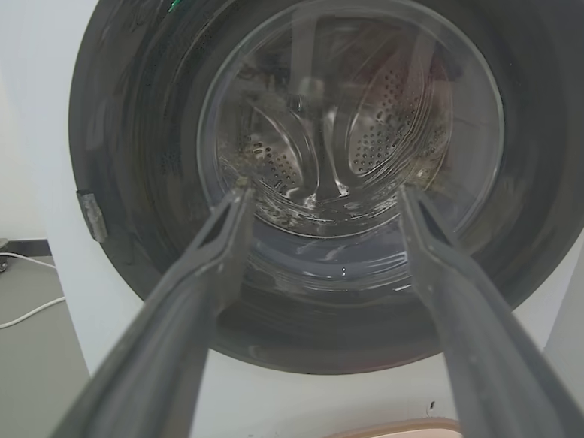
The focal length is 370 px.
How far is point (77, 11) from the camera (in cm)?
28.9
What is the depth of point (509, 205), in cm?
38.9
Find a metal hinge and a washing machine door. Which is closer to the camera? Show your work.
Metal hinge: pixel (94, 215), depth ~ 31.7 cm
Washing machine door: pixel (552, 140), depth ~ 35.3 cm
Compare the depths: 31.7 < 35.3
Closer: metal hinge
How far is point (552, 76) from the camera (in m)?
0.327
